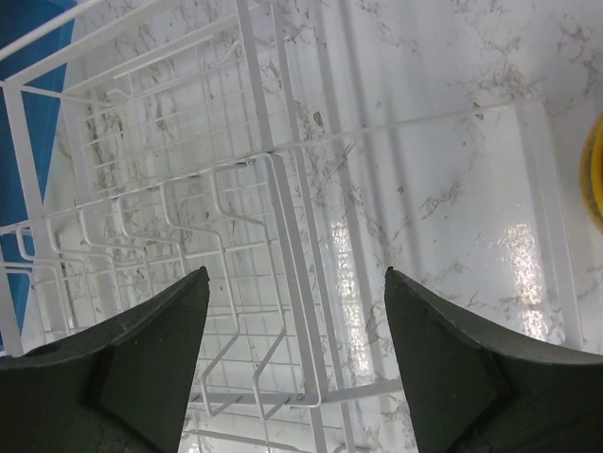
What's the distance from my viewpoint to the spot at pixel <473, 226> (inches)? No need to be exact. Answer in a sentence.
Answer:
Along the camera's viewing axis, the spot at pixel <473, 226> is 11 in out.
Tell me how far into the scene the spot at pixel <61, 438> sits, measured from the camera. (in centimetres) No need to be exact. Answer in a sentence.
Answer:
The z-distance from the camera to the spot at pixel <61, 438> is 6 cm.
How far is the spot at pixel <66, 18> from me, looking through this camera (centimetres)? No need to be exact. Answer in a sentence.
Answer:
Along the camera's viewing axis, the spot at pixel <66, 18> is 25 cm out.
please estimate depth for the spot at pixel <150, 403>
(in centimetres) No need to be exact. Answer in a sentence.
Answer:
The distance from the camera to the spot at pixel <150, 403> is 9 cm.
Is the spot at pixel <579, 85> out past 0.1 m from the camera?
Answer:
yes
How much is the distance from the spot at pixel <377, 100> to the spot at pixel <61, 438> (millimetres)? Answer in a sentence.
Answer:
A string stretched from the spot at pixel <377, 100> to the spot at pixel <61, 438> would measure 299 mm.
